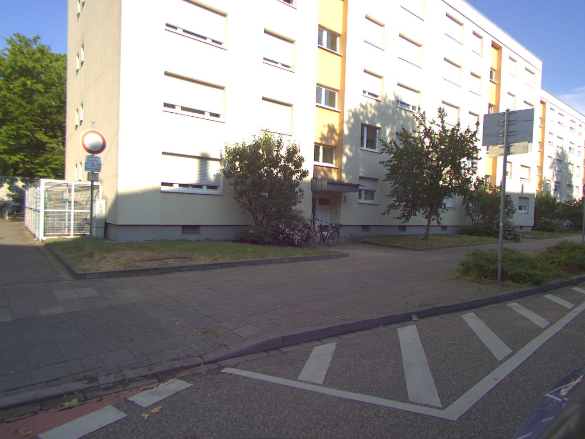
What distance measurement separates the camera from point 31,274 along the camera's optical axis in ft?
21.7

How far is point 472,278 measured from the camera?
882cm

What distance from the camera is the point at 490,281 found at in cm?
861

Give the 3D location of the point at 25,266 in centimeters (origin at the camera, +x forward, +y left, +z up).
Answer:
(764, 592, -99)

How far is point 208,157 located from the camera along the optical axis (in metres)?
13.9

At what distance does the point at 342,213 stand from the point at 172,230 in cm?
900

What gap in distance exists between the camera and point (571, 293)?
8.04m

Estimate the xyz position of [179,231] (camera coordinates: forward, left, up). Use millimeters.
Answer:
(13130, 4182, -440)

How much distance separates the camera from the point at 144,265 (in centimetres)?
789

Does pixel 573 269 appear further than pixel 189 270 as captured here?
Yes

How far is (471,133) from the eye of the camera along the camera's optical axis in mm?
18214

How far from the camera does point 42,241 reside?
39.3ft

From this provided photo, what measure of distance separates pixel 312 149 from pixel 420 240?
6686mm

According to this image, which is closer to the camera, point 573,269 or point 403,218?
point 573,269

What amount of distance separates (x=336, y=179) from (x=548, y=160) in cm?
3832

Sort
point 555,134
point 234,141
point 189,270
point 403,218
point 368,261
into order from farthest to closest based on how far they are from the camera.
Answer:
point 555,134 > point 403,218 > point 234,141 > point 368,261 > point 189,270

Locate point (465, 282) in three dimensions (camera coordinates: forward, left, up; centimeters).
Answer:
(832, -380, -135)

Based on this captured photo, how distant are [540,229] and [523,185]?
3941mm

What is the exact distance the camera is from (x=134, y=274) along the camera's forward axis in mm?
7163

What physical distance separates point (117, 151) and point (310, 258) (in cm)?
727

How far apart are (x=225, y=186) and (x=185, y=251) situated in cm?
457

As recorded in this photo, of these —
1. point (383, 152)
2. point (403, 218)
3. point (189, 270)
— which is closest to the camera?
point (189, 270)

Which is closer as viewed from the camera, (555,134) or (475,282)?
(475,282)
